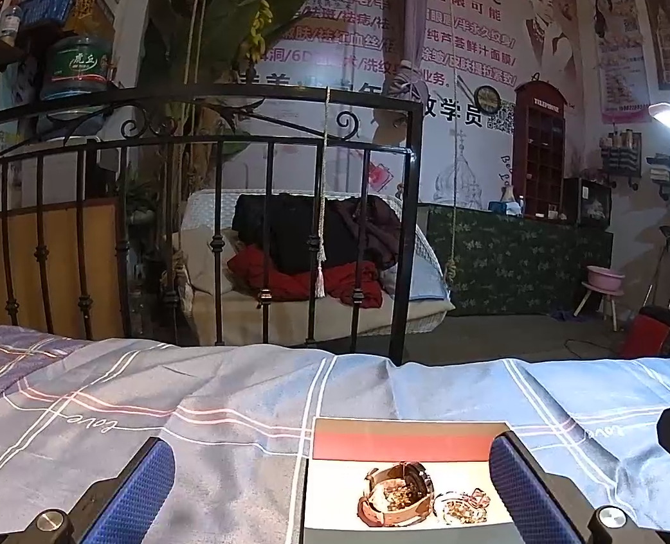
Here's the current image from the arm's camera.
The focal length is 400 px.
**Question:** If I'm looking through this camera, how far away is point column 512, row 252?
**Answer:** The depth is 2.603 m.

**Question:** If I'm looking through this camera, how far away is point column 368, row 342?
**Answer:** The depth is 1.513 m.

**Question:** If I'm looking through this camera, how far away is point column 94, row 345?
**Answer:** The depth is 0.539 m.

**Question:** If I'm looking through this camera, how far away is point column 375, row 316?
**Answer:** The depth is 1.492 m.

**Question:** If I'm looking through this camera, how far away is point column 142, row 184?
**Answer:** The depth is 2.069 m.

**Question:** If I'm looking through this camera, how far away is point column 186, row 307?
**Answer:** The depth is 1.374 m.

